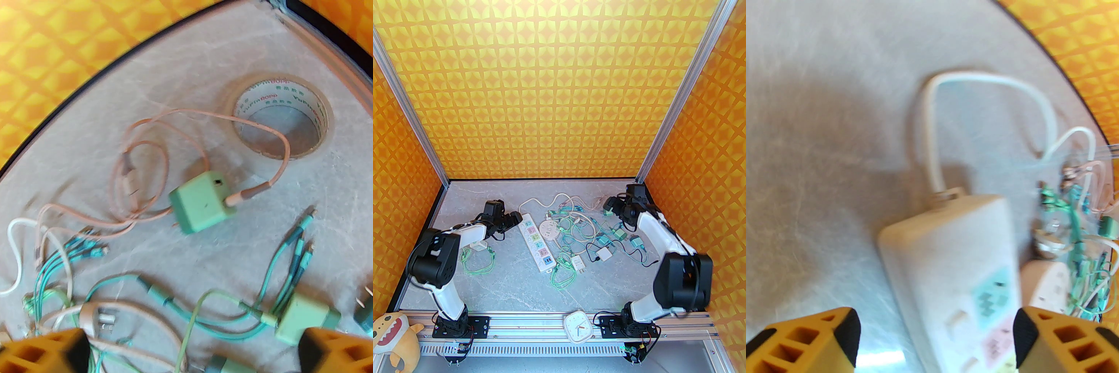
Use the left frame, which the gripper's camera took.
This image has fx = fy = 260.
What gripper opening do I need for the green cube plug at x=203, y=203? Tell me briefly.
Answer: The green cube plug at x=203, y=203: about 0.049 meters.
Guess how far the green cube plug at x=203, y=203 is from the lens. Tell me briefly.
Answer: 0.201 meters.
